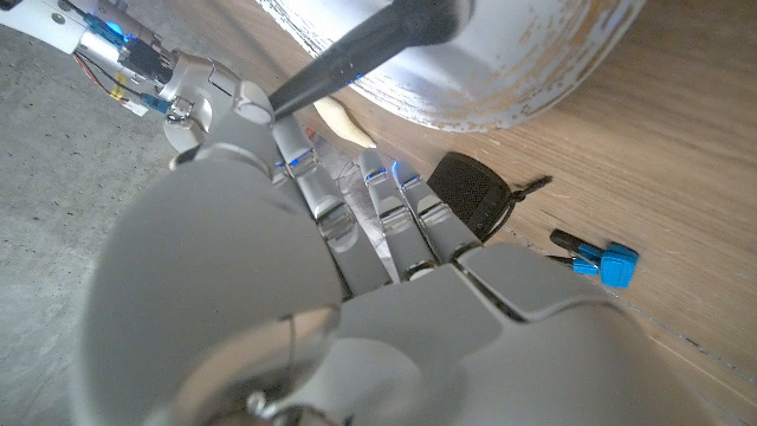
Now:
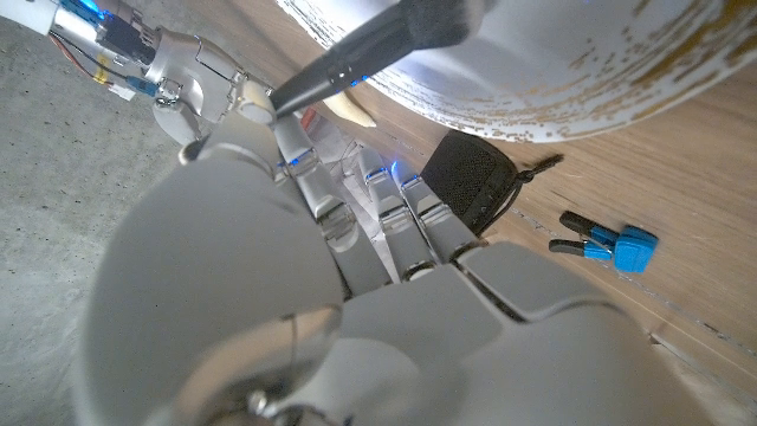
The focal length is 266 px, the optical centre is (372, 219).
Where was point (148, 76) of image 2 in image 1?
[162, 94]
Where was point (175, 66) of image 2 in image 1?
[189, 86]
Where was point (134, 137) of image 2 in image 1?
[133, 151]
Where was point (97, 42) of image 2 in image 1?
[119, 61]
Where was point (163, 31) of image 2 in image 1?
[180, 54]
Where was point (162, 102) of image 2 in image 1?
[173, 118]
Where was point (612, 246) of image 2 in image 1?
[598, 262]
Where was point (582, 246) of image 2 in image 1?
[571, 262]
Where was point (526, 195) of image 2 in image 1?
[519, 214]
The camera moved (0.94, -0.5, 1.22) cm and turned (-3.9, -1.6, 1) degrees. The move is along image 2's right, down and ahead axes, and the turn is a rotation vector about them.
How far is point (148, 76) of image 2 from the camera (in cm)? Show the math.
Same point in image 1: (162, 94)
Lens distortion: small, but non-square pixels can throw off triangulation
Depth ≈ 30.8 cm
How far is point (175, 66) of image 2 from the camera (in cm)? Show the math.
Same point in image 1: (189, 86)
Lens distortion: small, but non-square pixels can throw off triangulation
Depth ≈ 31.8 cm
